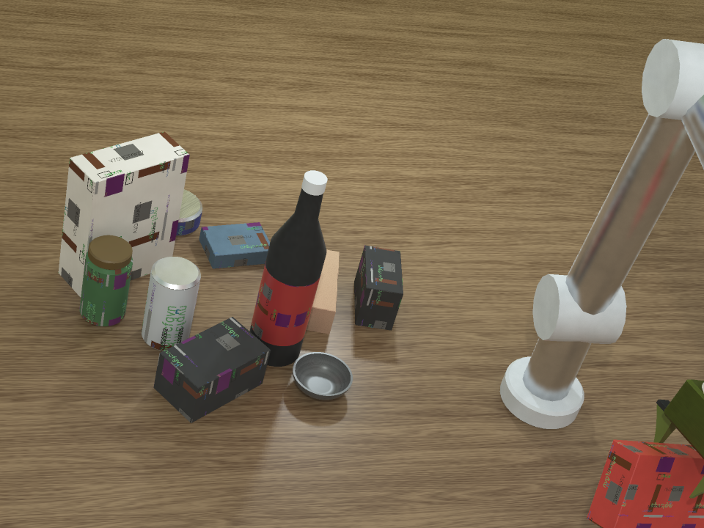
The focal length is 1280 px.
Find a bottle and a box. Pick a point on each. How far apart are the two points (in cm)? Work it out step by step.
Bottle: pixel (291, 276), depth ≈ 167.4 cm
Box: pixel (211, 369), depth ≈ 165.2 cm
Offset across the image ≈ 15.7 cm
Depth offset = 167.4 - 165.2 = 2.2 cm
Distance = √(offset across the image² + depth offset²) = √(15.7² + 2.2²) = 15.9 cm
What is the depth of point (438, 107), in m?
2.40
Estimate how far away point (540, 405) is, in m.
1.78
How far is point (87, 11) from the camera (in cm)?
239.2
